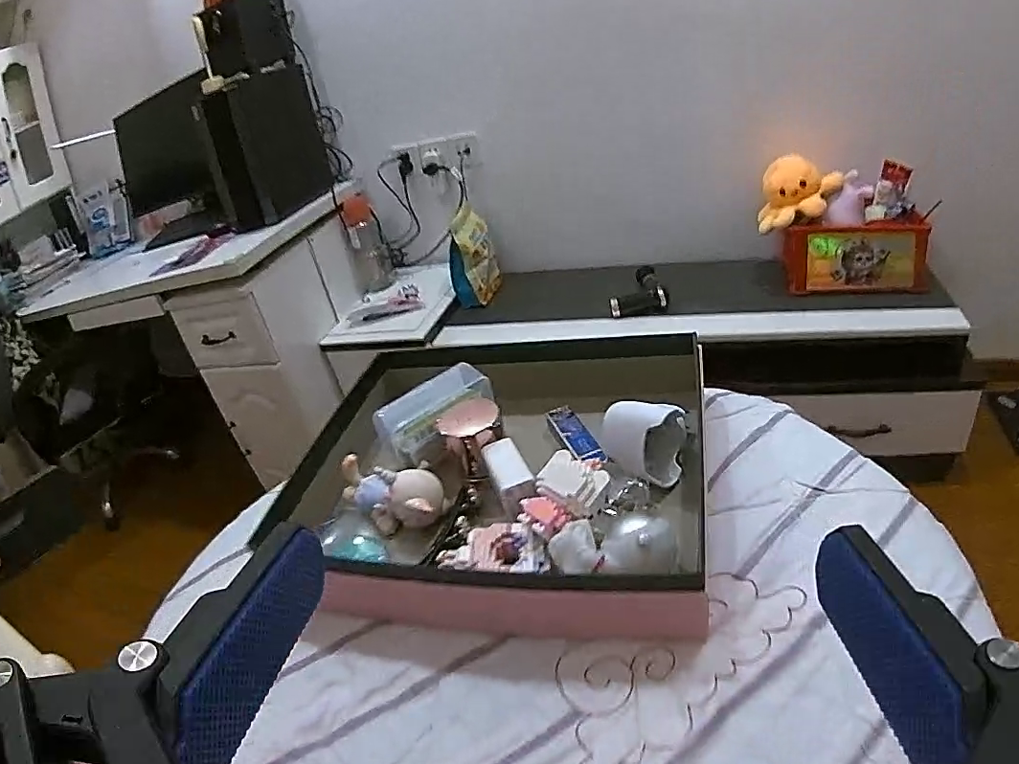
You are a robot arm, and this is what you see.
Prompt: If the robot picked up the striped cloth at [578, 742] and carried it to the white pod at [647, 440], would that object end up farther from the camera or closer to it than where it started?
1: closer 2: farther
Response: 2: farther

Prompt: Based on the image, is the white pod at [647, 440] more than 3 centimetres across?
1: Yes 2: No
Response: 1: Yes

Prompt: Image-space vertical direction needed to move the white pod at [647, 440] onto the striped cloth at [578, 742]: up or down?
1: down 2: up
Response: 1: down

